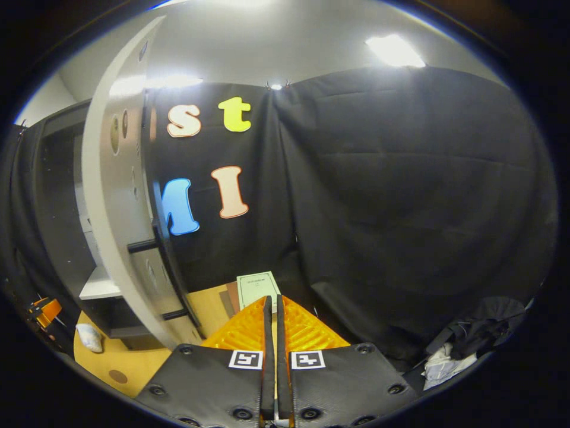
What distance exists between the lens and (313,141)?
97.5 centimetres

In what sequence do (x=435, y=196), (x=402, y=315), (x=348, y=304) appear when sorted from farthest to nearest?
(x=348, y=304), (x=402, y=315), (x=435, y=196)

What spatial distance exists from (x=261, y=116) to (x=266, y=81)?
0.410m

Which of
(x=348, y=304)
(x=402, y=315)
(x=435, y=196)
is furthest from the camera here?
(x=348, y=304)

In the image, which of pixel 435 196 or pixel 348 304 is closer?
pixel 435 196

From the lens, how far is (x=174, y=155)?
0.801 m

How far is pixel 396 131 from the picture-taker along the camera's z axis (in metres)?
0.682

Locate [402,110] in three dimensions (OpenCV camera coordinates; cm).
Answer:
(56.0, -54.9, 63.0)

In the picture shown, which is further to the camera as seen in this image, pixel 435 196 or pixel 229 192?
pixel 229 192

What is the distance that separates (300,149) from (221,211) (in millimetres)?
603

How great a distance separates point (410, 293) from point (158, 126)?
160.6 centimetres

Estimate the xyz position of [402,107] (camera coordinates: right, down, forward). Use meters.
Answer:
(0.562, -0.564, 0.626)

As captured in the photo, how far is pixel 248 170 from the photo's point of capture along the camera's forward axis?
42.00 inches

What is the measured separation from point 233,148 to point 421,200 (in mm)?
1025

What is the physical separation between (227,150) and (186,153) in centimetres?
24.0

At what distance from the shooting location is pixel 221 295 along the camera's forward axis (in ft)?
2.585

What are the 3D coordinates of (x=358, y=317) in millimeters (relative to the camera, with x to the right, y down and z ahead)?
(459, 697, 924)

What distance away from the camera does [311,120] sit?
37.69 inches

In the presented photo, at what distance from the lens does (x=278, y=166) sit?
1115 millimetres

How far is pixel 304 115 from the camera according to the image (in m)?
0.979

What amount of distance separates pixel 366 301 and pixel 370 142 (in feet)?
3.104

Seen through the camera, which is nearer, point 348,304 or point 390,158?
point 390,158

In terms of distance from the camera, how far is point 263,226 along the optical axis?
114.6cm
